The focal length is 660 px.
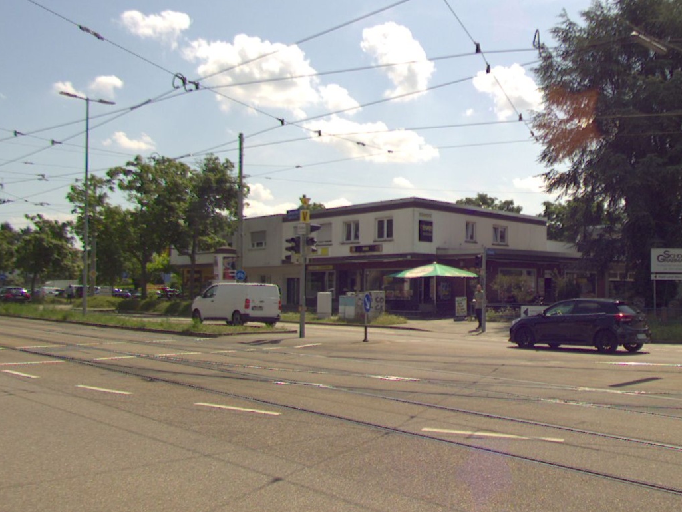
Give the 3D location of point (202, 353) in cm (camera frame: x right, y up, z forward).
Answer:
(-347, -243, 1783)

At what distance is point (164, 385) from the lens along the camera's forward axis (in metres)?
11.5

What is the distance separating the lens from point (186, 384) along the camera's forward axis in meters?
11.6

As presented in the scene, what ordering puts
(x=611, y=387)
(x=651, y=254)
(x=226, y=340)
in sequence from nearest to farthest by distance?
1. (x=611, y=387)
2. (x=226, y=340)
3. (x=651, y=254)

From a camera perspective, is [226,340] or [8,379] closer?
[8,379]

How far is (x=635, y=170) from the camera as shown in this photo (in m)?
30.6

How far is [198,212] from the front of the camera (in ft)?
156

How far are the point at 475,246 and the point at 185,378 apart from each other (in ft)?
109

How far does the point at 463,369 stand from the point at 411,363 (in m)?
1.44

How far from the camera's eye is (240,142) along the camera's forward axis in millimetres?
42138

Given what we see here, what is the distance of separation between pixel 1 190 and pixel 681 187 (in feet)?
108

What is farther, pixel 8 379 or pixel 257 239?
pixel 257 239

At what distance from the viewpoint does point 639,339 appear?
51.6 ft

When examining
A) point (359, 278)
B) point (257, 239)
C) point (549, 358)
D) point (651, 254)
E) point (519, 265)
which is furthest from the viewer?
point (257, 239)

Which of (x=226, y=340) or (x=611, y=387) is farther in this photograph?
(x=226, y=340)

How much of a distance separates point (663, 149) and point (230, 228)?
3109 cm

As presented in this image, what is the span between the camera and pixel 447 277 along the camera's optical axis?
35728 millimetres

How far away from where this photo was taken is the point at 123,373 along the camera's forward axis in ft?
43.5

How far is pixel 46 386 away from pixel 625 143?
107 feet

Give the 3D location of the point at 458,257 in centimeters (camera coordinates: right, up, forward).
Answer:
(704, -9, 3928)

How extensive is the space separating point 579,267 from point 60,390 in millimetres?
29344

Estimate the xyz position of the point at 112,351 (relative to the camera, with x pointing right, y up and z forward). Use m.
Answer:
(-5.85, -2.43, 18.52)

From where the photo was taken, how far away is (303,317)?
125ft
